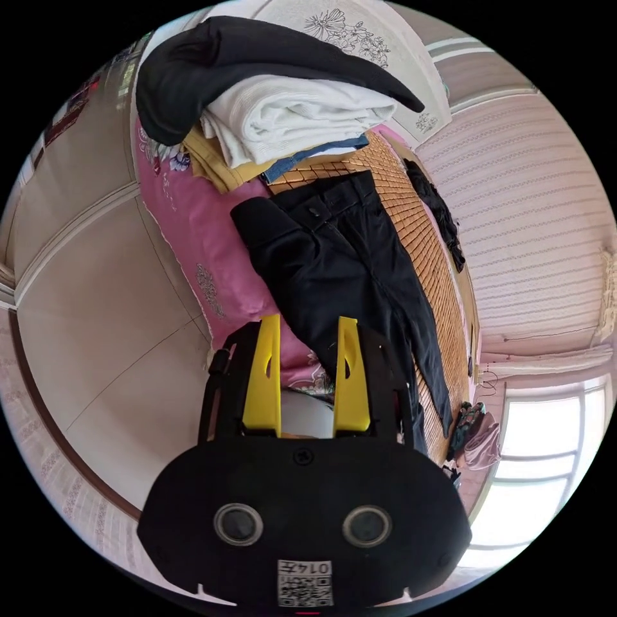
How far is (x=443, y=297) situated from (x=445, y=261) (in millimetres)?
261

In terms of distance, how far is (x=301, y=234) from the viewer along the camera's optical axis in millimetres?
204

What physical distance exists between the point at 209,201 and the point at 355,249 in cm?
23.0

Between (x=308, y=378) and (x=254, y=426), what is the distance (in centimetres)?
20.6

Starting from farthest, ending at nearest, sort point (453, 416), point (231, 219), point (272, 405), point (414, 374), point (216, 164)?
point (453, 416) > point (414, 374) > point (231, 219) > point (216, 164) > point (272, 405)

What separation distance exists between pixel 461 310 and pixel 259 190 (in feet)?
4.153

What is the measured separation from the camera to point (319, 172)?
11.60 inches

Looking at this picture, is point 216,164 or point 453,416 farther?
point 453,416

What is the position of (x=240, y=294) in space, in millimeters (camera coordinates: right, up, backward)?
(-91, 27, -220)

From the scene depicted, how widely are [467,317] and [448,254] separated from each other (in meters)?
0.532

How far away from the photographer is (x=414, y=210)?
620mm

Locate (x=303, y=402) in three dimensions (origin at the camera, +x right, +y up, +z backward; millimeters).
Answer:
(-11, -125, -242)

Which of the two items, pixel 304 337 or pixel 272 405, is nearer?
pixel 272 405

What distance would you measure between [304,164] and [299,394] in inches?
15.87

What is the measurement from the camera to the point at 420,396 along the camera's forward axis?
438 millimetres

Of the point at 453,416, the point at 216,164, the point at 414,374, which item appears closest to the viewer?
the point at 216,164

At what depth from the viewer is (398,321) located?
0.323 metres

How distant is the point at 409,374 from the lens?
0.360 m

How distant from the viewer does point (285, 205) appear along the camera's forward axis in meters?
0.221

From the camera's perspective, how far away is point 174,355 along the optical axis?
0.556 metres

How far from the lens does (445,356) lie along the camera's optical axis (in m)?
0.622

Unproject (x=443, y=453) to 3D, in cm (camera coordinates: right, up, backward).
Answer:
(72.6, -75.5, -65.0)

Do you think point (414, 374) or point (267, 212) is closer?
point (267, 212)
